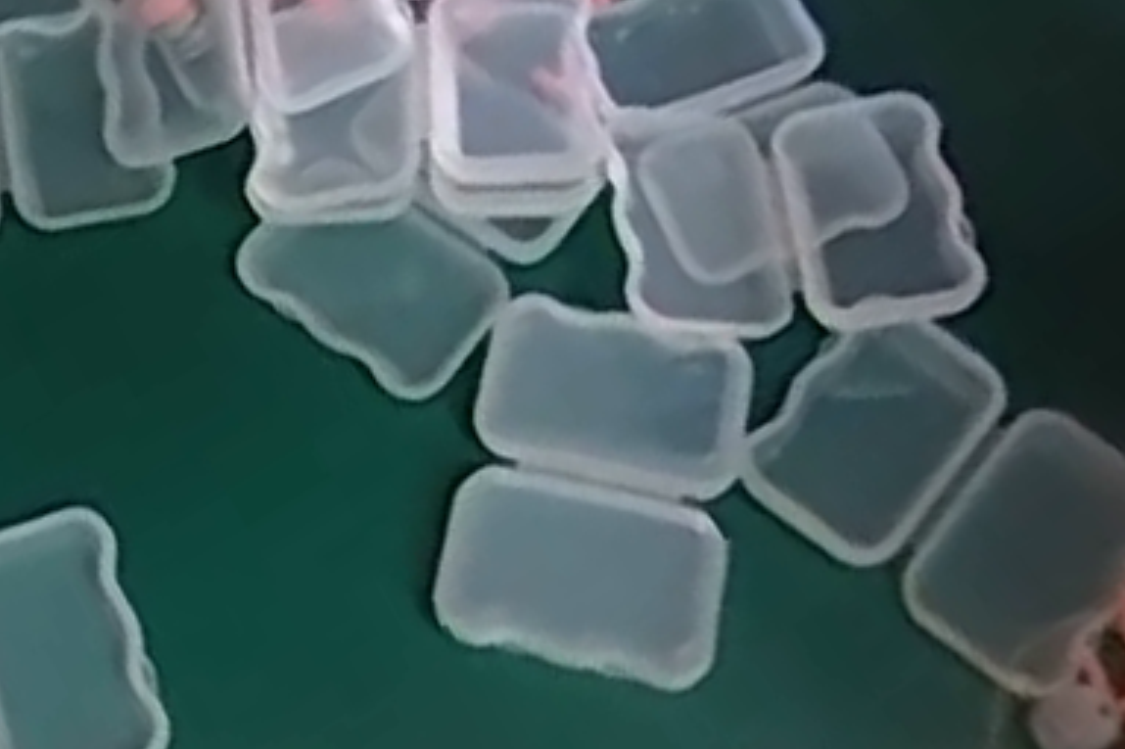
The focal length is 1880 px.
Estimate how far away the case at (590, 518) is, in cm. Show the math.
Opposite edges: (635, 318), (555, 664)
Real size ≈ 7.4 cm
Apparent size = √((635 - 555)² + (664 - 318)²) = 355 px
Distance from the camera = focal length × real size / apparent size = 1880 × 7.4 / 355 = 39.2 cm
